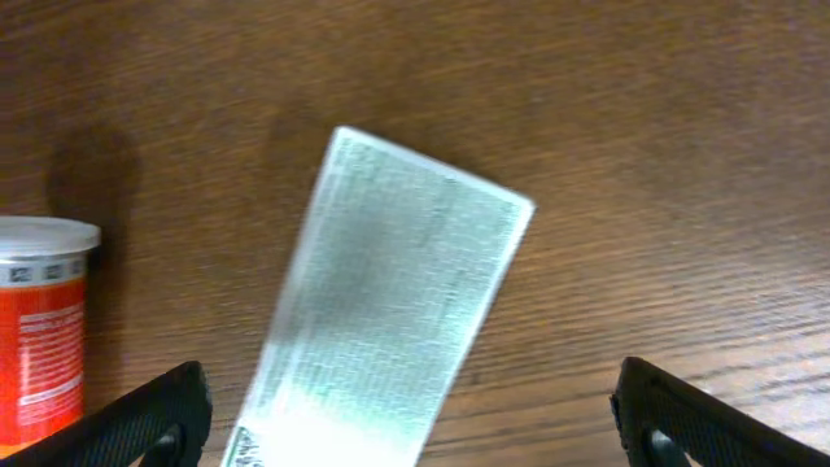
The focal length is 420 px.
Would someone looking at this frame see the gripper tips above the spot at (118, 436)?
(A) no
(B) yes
(B) yes
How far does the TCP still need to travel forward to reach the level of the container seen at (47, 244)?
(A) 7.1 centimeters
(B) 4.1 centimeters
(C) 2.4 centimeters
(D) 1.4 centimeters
(B) 4.1 centimeters
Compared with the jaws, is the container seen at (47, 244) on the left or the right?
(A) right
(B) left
(B) left
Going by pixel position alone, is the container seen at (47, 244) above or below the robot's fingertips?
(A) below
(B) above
(B) above
